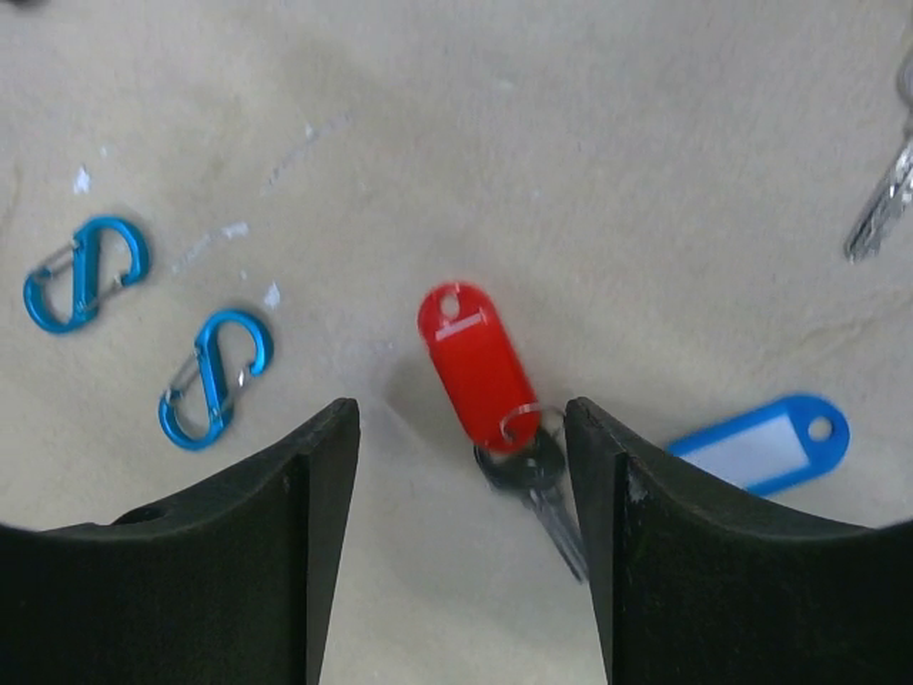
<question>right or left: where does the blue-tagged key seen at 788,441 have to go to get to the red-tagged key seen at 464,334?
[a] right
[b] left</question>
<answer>[b] left</answer>
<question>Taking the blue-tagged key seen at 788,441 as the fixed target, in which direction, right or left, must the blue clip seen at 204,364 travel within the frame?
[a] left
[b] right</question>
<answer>[b] right</answer>
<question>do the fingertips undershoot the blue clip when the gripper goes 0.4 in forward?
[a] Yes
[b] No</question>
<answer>[a] Yes</answer>
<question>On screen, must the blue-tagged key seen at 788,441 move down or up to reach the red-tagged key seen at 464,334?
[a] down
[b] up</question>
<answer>[b] up</answer>
